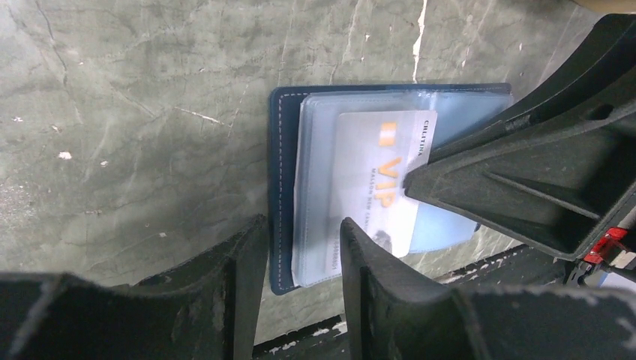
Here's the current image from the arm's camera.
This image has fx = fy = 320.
distance the surface at (256,247) to the surface at (170,103): 2.4 inches
camera depth of the surface at (149,337): 1.9 inches
the surface at (188,33) depth (from camera): 4.4 inches
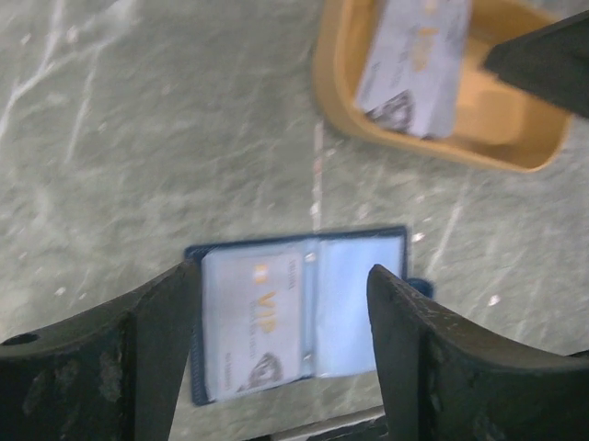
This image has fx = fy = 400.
distance the surface at (552,75) to the surface at (435,396): 7.3 inches
camera depth of the surface at (93,52): 7.9 inches
the surface at (435,396) depth (from camera): 2.9 inches
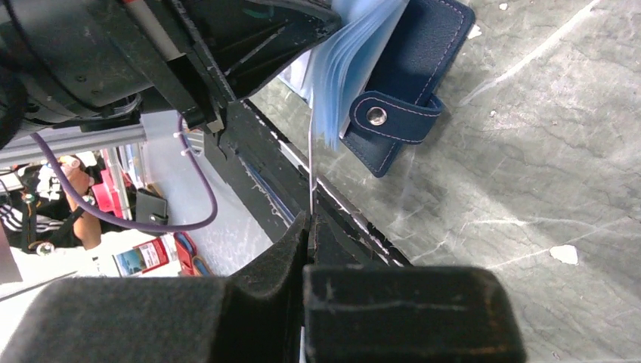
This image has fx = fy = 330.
distance the surface at (598,149) to the surface at (164,75): 6.9 inches
camera depth of the surface at (598,149): 4.8 inches
the surface at (368,172) depth (from camera): 8.7 inches
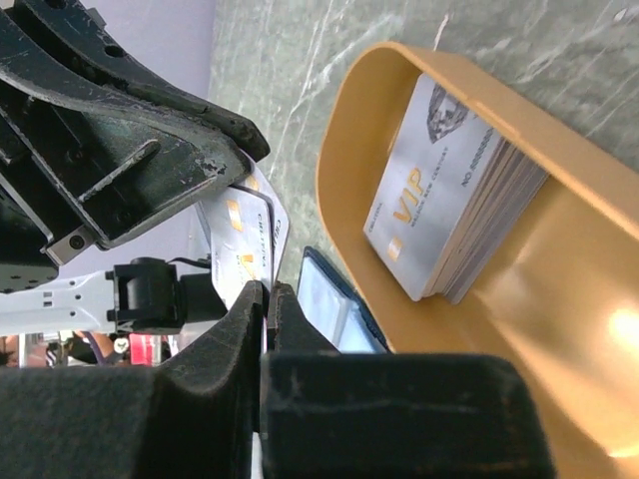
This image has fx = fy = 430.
distance the surface at (85,456) to the surface at (392,121): 8.9 inches
camera depth of the surface at (85,456): 1.1 inches
the surface at (7,224) depth (from camera): 10.2 inches
